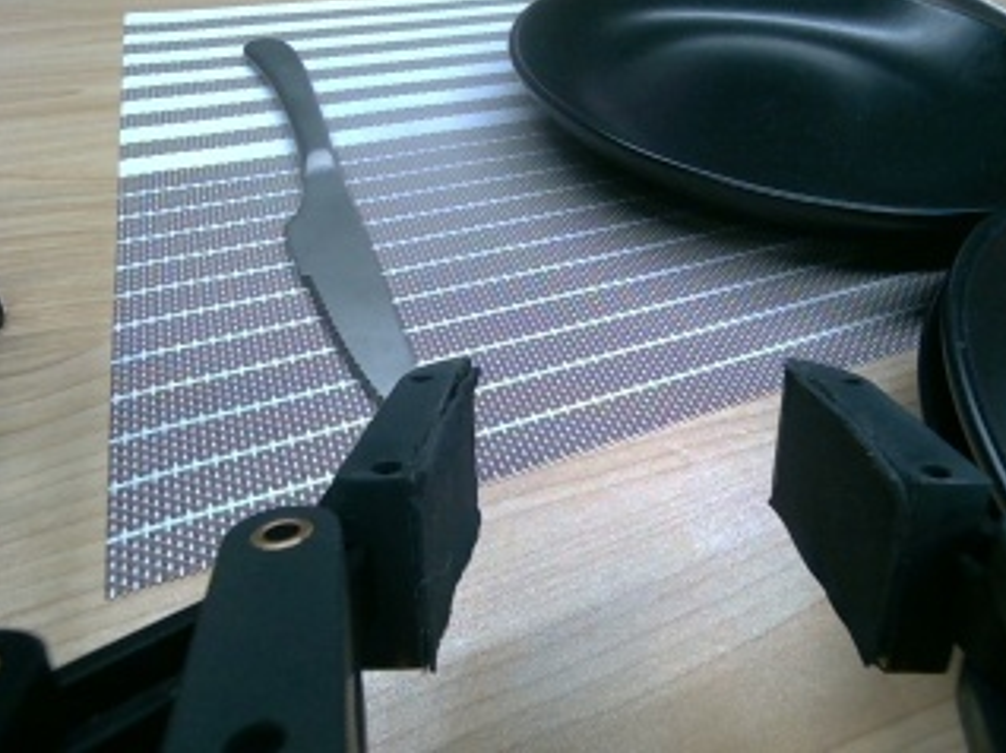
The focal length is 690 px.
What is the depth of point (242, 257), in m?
0.189
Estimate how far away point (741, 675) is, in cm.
11.8
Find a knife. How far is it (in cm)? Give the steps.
Location: (336, 245)
Opposite edges: (286, 232), (354, 206)
Size in the image = √((354 - 286)² + (232 - 206)²) = 73 px
Physical size ≈ 2.1 cm
Distance = focal length × physical size / size in the image = 690 × 2.1 / 73 = 19.8 cm
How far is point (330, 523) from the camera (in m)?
0.066
